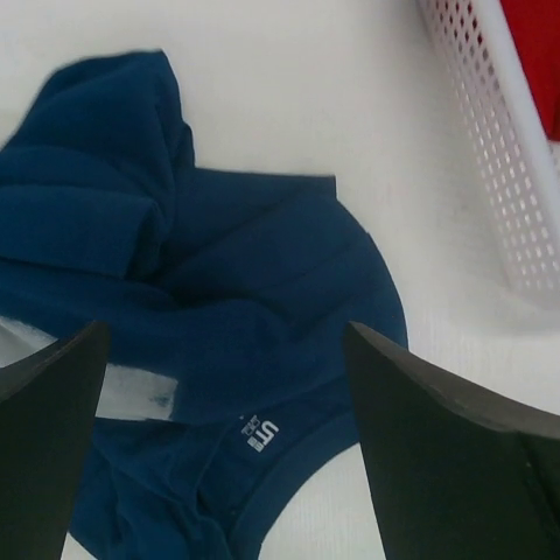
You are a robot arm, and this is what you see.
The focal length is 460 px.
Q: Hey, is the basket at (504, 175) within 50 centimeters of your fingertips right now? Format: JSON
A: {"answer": true}
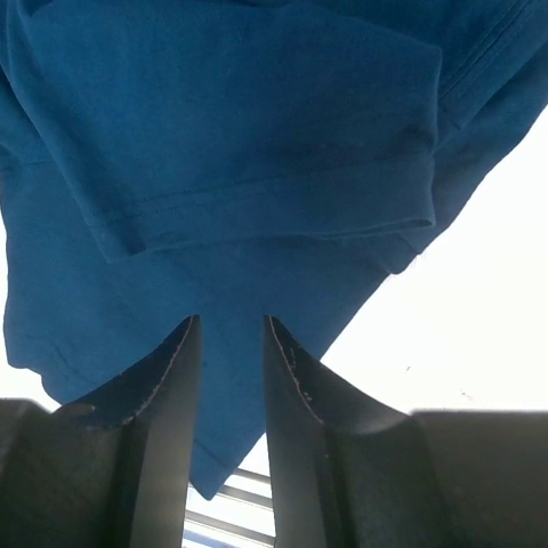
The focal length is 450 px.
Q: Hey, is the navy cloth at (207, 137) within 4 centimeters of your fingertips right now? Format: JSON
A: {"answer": false}
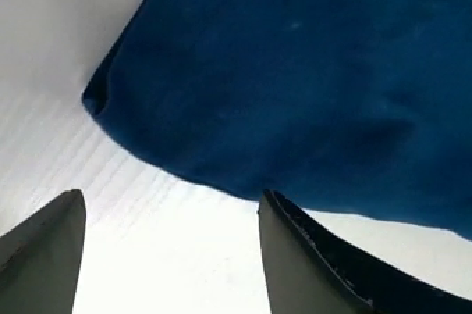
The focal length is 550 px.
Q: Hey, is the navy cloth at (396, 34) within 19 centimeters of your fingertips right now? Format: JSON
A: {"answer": true}
